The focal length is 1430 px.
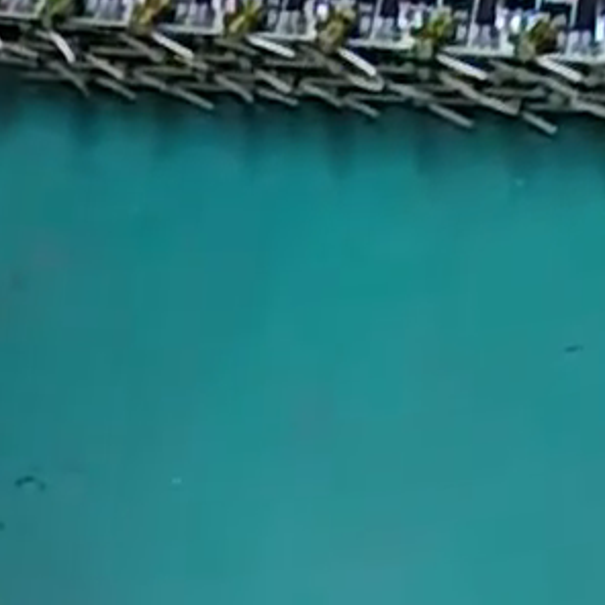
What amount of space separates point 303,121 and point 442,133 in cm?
2.5

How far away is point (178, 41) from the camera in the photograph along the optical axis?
9.61 inches

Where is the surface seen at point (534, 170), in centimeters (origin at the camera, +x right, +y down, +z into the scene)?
(4.0, -2.3, 25.1)

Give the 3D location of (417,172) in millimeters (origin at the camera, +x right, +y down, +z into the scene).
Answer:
(20, -23, 252)

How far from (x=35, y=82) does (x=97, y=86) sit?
0.039 ft

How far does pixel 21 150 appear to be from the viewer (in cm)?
26.6

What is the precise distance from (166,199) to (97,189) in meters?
0.01

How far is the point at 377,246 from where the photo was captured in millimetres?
242

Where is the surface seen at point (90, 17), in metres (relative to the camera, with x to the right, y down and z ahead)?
(-0.036, -0.048, 0.242)

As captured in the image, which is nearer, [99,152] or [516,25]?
[516,25]

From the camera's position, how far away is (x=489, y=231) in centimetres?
24.2

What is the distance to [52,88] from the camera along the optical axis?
0.27 metres

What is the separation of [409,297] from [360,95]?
43mm

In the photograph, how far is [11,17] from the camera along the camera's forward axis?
24.5 centimetres

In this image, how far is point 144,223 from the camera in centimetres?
25.0

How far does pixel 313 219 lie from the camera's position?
0.25 meters

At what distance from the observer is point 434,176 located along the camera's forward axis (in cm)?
25.2

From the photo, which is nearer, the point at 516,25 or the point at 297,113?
the point at 516,25

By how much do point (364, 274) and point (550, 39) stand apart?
0.05 m

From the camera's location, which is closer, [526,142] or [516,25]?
[516,25]
